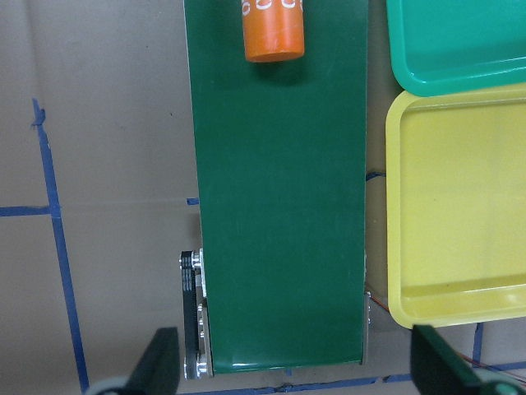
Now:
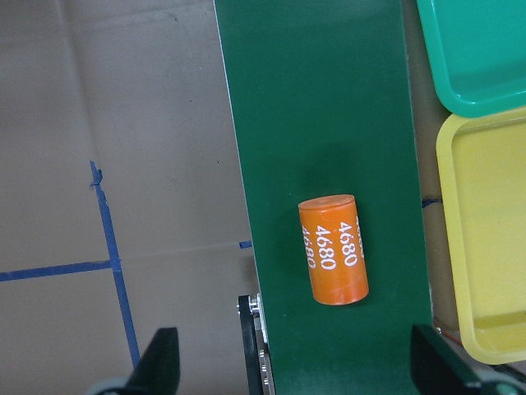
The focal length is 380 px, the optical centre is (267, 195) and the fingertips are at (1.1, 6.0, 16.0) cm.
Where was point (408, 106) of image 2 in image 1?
[363, 77]
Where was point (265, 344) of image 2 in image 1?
[204, 298]
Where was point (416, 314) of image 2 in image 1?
[350, 280]
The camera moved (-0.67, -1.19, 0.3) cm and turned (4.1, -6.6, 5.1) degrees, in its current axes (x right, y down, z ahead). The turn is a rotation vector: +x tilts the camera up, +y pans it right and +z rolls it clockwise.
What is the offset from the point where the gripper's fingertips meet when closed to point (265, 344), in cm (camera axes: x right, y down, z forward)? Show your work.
Same point in image 1: (204, 298)
Lens distortion: small
With the camera's turn undone = (204, 298) rotated by (-4.1, 6.6, -5.1) degrees = (258, 330)
Parallax in y = 330 - 344 = -14 px
Pixels from centre = 330 - 195 = 135 px
Depth = (focal length * move down - pixels from centre * move ahead) / parallax = (380 * (-1.19) - 135 * 0.3) / (-14) = (-452.2 - 40.5) / (-14) = -492.7 / (-14) = 35.2 cm
Right of the camera = (x - centre x) * depth / focal length = (265 - 267) * 35.2 / 380 = -0.2 cm
Down from the camera = (y - centre y) * depth / focal length = (344 - 195) * 35.2 / 380 = 13.8 cm
Offset = (right, down, depth) - fingertips = (-0.2, 13.8, 35.2) - (1.1, 6.0, 16.0) = (-1.3, 7.8, 19.2) cm
Between the fingers? no
